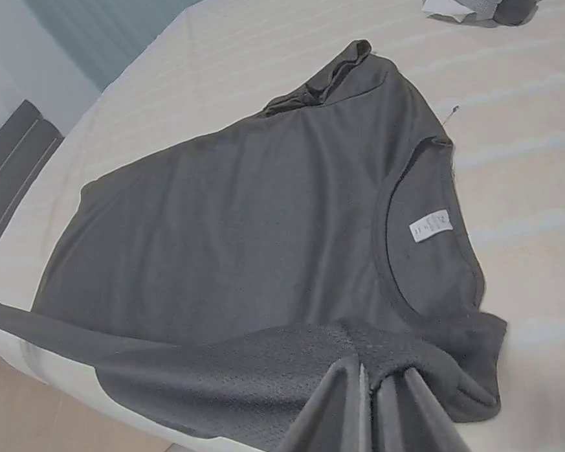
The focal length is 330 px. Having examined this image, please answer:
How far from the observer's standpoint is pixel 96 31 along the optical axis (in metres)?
1.980

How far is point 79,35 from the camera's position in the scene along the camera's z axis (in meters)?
2.037

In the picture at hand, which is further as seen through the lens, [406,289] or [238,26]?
[238,26]

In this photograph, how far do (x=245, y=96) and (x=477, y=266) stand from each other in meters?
0.434

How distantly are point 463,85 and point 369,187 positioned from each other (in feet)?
0.527

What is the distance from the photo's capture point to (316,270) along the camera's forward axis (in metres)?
0.272

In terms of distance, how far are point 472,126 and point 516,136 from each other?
4.4 centimetres

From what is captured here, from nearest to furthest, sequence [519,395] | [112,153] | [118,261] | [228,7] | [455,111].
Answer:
[519,395] < [455,111] < [118,261] < [112,153] < [228,7]

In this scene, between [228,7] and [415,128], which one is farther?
[228,7]

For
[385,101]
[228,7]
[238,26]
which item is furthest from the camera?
[228,7]

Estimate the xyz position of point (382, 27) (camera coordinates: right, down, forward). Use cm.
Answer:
(14.4, -30.6, 44.6)

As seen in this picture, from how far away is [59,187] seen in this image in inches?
28.95

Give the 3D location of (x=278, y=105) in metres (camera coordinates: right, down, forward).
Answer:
(-0.009, -0.155, 0.422)

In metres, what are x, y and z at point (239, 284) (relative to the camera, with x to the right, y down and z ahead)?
(-0.039, 0.052, 0.307)

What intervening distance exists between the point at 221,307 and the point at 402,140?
22.7 cm

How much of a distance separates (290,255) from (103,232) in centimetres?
33.6

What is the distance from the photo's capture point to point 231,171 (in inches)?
16.09

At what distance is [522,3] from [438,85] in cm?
17.4

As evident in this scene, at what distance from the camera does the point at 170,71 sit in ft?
2.649

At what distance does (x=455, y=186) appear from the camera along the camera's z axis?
9.81 inches

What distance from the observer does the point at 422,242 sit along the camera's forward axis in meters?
0.236

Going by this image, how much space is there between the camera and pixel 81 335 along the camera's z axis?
36.2cm

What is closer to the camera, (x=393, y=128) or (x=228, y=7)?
(x=393, y=128)
